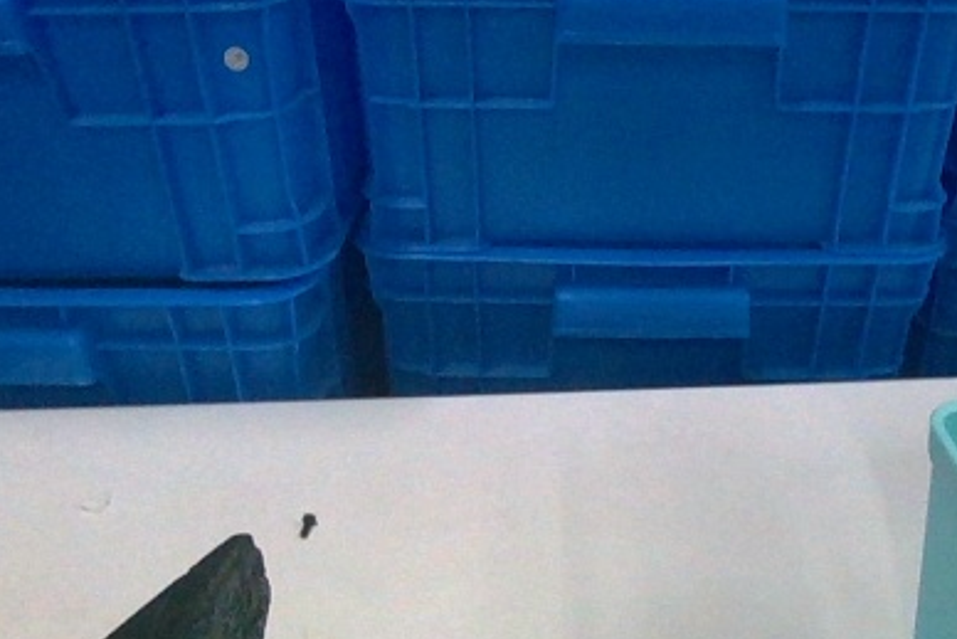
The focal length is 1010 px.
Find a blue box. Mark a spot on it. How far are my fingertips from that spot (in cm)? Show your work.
Where the fingertips would meet: pixel (677, 552), depth ~ 10.0 cm
Blue box: pixel (499, 321), depth ~ 55.1 cm
Forward = object depth - fingertip depth = 55.1 - 10.0 = 45.1 cm
Right of the fingertips ~ -5.8 cm
Down from the fingertips ~ -2.4 cm
Straight-line distance = sqrt(forward**2 + right**2 + down**2) = sqrt(45.1**2 + (-5.8)**2 + (-2.4)**2) = 45.5 cm
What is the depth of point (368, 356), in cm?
58.9
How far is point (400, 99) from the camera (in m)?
0.487
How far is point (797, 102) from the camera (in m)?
0.489
